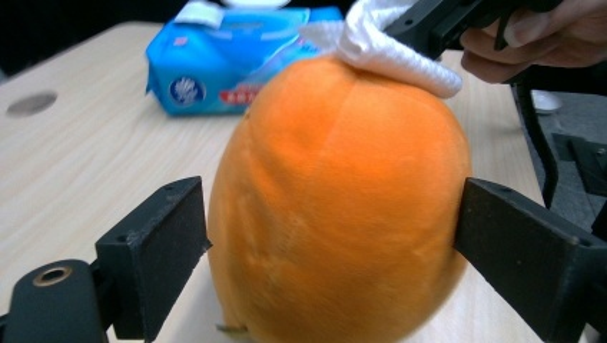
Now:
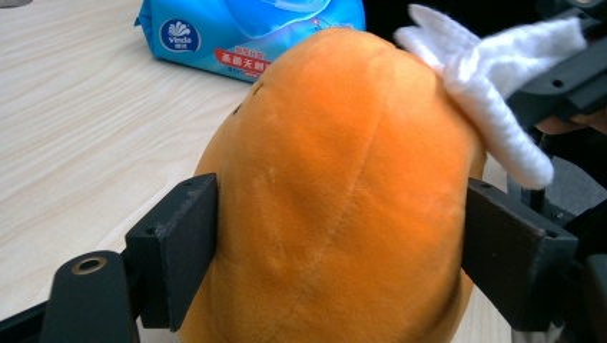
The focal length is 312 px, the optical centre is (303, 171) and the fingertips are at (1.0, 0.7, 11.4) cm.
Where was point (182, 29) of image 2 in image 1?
[187, 84]
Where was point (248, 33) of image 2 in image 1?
[244, 71]
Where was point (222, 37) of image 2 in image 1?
[223, 81]
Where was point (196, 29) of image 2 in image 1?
[200, 80]
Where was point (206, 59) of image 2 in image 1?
[214, 103]
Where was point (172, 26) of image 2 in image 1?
[178, 84]
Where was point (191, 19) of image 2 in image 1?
[193, 73]
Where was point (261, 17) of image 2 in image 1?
[252, 54]
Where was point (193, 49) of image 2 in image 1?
[201, 98]
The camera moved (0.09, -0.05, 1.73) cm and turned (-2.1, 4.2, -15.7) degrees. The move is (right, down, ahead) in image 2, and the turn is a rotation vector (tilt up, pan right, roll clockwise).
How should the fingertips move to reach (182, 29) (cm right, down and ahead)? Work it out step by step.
Same point in image 1: (187, 84)
Lens distortion: small
Without the rotation = (187, 84) rotated by (2.1, -4.2, 15.7) degrees = (190, 36)
Shift in x = 190 - 182 = 8 px, too small to triangulate
Depth by eye ≈ 26.3 cm
Right of the camera ≈ -10.3 cm
Down from the camera ≈ -12.1 cm
Offset = (right, down, depth) - fingertips = (-10.3, -12.1, 26.3) - (1.0, 0.7, 11.4) = (-11.3, -12.8, 14.9) cm
If I closed now, would that point be between the fingertips? no
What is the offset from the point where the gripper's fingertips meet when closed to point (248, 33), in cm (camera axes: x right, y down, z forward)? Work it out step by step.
Same point in image 1: (244, 71)
Lens distortion: small
Without the rotation = (244, 71) rotated by (2.1, -4.2, 15.7) degrees = (251, 41)
Shift in y = 41 - 33 = 8 px, too small to triangulate
Depth by eye ≈ 26.0 cm
Right of the camera = (x - centre x) × depth / focal length = (248 - 303) × 26.0 / 312 = -4.6 cm
Down from the camera = (y - centre y) × depth / focal length = (33 - 171) × 26.0 / 312 = -11.5 cm
Offset = (right, down, depth) - fingertips = (-4.6, -11.5, 26.0) - (1.0, 0.7, 11.4) = (-5.6, -12.2, 14.6) cm
If I closed now, would that point be between the fingertips? no
